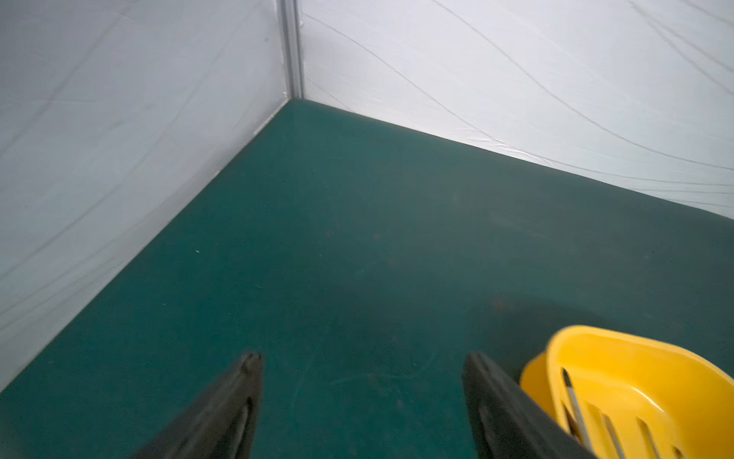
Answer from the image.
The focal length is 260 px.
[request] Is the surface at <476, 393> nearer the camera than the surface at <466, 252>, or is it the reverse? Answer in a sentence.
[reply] That's the surface at <476, 393>.
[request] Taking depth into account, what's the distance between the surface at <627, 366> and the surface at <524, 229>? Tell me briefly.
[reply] Around 17.7cm, point to point.
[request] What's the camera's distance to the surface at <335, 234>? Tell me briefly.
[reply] Depth: 33.3cm.
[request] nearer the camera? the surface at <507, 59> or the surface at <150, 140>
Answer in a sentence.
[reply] It's the surface at <150, 140>.
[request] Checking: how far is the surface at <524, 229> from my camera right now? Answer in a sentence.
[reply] It's 36.7cm away.
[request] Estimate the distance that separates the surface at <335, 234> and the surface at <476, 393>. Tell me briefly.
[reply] roughly 25.8cm
